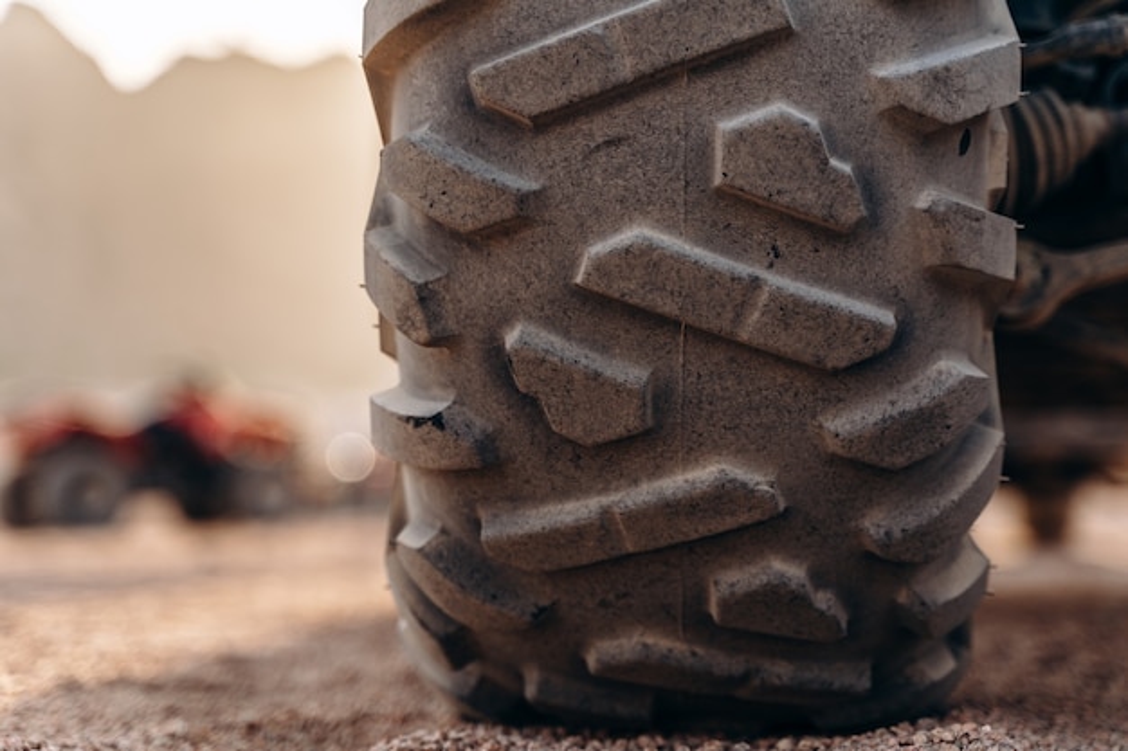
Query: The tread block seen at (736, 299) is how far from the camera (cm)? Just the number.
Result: 60.1
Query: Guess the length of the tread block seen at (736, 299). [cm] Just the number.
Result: 11.3
